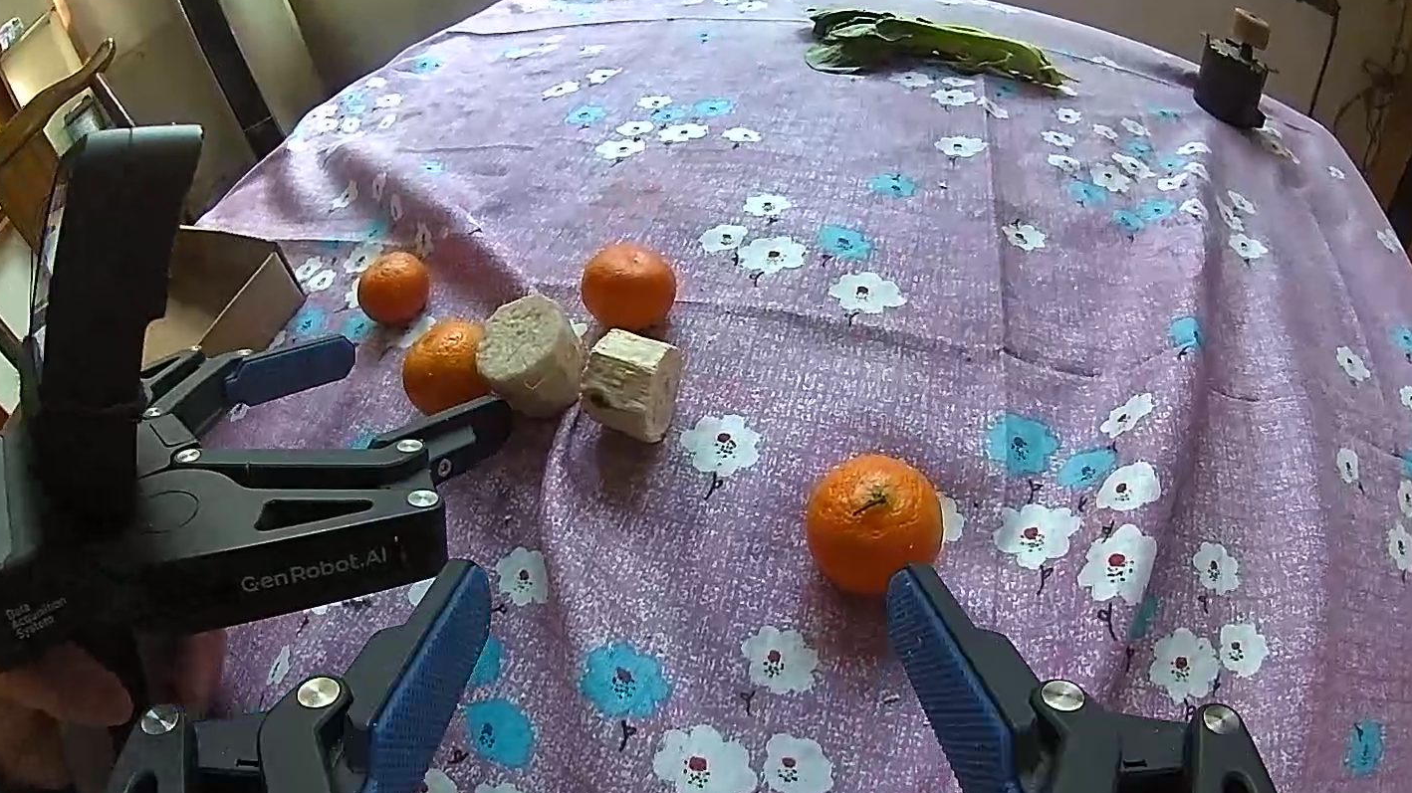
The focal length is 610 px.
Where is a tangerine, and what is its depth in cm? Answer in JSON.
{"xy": [875, 517], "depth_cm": 14.2}
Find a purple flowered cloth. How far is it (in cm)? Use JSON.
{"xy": [1152, 342], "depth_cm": 17.5}
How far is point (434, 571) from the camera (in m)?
0.129
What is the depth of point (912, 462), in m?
0.178
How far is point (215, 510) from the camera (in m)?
0.102
